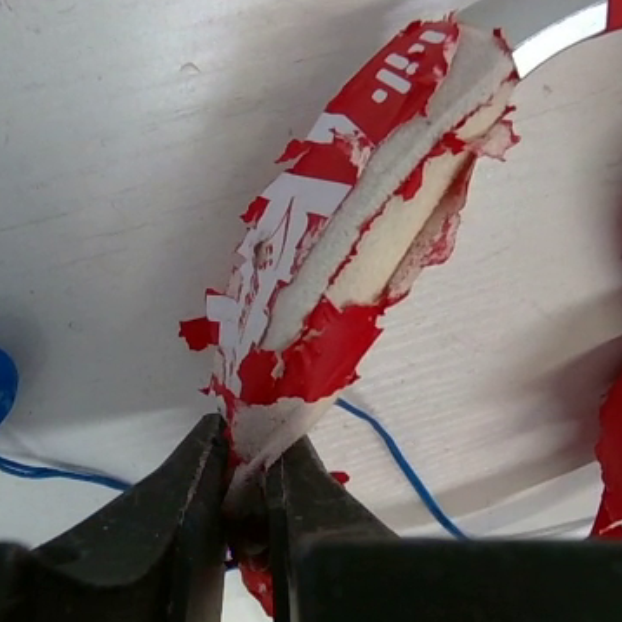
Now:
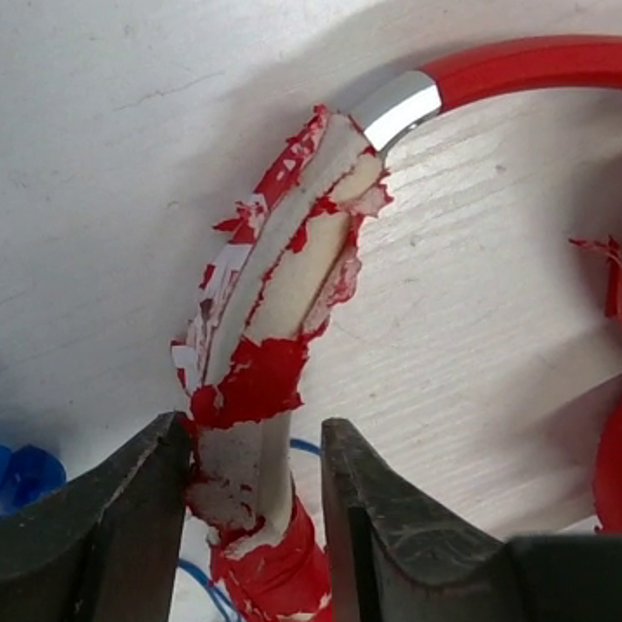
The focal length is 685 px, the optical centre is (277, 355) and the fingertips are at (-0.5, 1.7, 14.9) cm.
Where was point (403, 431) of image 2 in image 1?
[389, 368]
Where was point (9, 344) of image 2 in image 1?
out of view
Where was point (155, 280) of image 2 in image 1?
[154, 158]
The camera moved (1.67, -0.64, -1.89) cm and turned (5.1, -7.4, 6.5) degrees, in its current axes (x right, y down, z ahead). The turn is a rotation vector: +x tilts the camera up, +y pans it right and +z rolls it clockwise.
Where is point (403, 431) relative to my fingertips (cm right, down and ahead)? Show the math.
Match in image 1: (389, 368)
Lens distortion: small
Corrected for the turn = (389, 368) rotated by (-5.1, 7.4, -6.5) degrees = (487, 412)
Shift in x = 487 − 403 = 84 px
Pixels from centre = 487 − 277 = 210 px
Depth = (focal length × move right − pixels from centre × move ahead) ÷ shift = (685 × 1.67 − 210 × (-1.89)) ÷ 84 = (1143.95 − (-396.9)) ÷ 84 = 1540.85 ÷ 84 = 18.3 cm
Right of the camera = (x − centre x) × depth ÷ focal length = (403 − 277) × 18.3 ÷ 685 = 3.4 cm
Down from the camera = (y − centre y) × depth ÷ focal length = (431 − 355) × 18.3 ÷ 685 = 2.0 cm
From the fingertips = (right, down, depth) − fingertips = (3.4, 2.0, 18.3) − (-0.5, 1.7, 14.9) = (3.9, 0.3, 3.4) cm
Would the fingertips close on that exact spot? no
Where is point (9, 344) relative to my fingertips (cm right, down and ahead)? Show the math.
Match in image 1: out of view, so can't triangulate
Estimated depth ≈ 14.5 cm
Right of the camera = (x − centre x) × depth ÷ focal length = (9 − 277) × 14.5 ÷ 685 = -5.7 cm
Down from the camera = (y − centre y) × depth ÷ focal length = (344 − 355) × 14.5 ÷ 685 = -0.2 cm
From the fingertips = (right, down, depth) − fingertips = (-5.7, -0.2, 14.5) − (-0.5, 1.7, 14.9) = (-5.2, -1.9, -0.4) cm
Would the fingertips close on that exact spot? no
